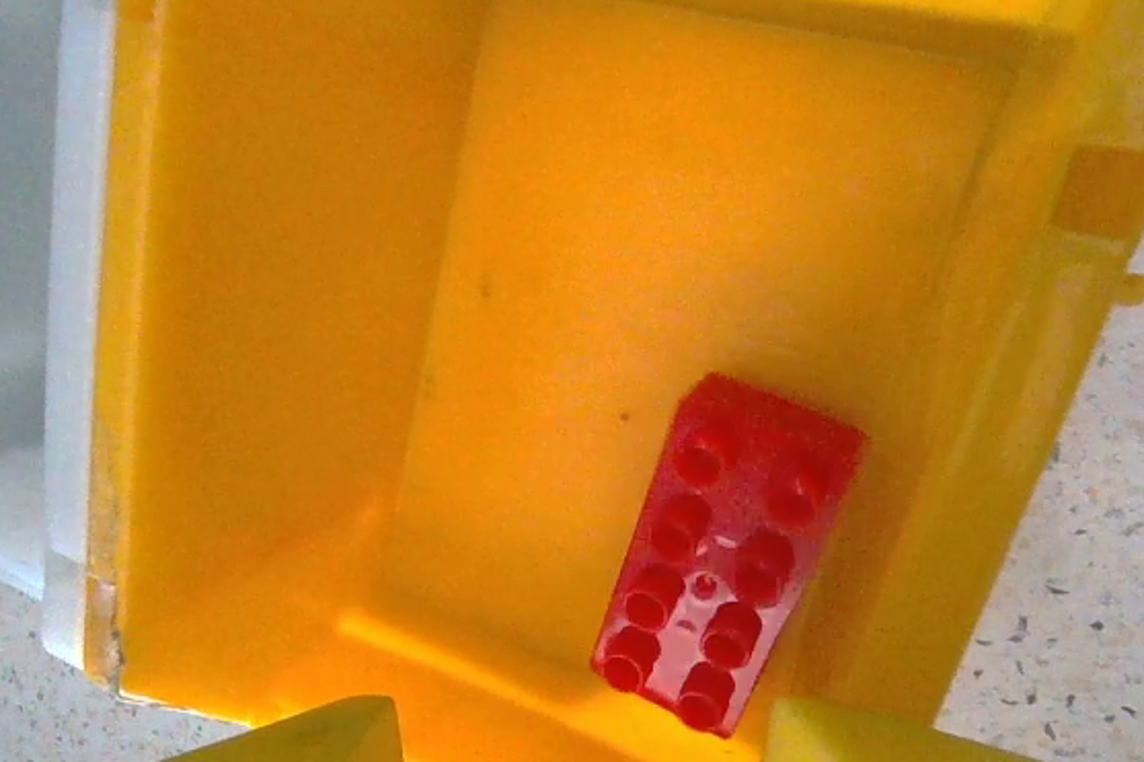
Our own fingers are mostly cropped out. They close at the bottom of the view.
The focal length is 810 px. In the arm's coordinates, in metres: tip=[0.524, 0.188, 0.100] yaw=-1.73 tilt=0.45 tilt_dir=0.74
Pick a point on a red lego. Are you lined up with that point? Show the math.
Red lego: pixel (726, 549)
Where the gripper would land: (696, 576)
Offset right in the image ≈ 0.005 m
Offset up in the image ≈ 0.006 m
Image right, in the arm's axes = (cos(yaw), sin(yaw)) = (cos(-1.73), sin(-1.73)) = (-0.159, -0.987)
Image up, in the arm's axes = (-sin(yaw), cos(yaw)) = (0.987, -0.159)
Move = offset right × image right + offset up × image up = 0.005 × (-0.159, -0.987) + 0.006 × (0.987, -0.159) = (0.005, -0.006) m
Target = tip + move = (0.524, 0.188) + (0.005, -0.006) = (0.529, 0.182) m
Length of the move = √(0.005² + (-0.006)²) = 0.008 m
Lined up (within 0.02 m)? 0.008 < 0.02, so yes
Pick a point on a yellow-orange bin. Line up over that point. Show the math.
Yellow-orange bin: pixel (265, 245)
Where the gripper would land: (696, 576)
Offset right in the image ≈ -0.062 m
Offset up in the image ≈ 0.059 m
Image right, in the arm's axes = (cos(yaw), sin(yaw)) = (cos(-1.73), sin(-1.73)) = (-0.159, -0.987)
Image up, in the arm's axes = (-sin(yaw), cos(yaw)) = (0.987, -0.159)
Move = offset right × image right + offset up × image up = -0.062 × (-0.159, -0.987) + 0.059 × (0.987, -0.159) = (0.068, 0.052) m
Target = tip + move = (0.524, 0.188) + (0.068, 0.052) = (0.592, 0.240) m
Length of the move = √(0.068² + 0.052²) = 0.086 m
Lined up before moving (within 0.02 m)? 0.086 ≥ 0.02, so no
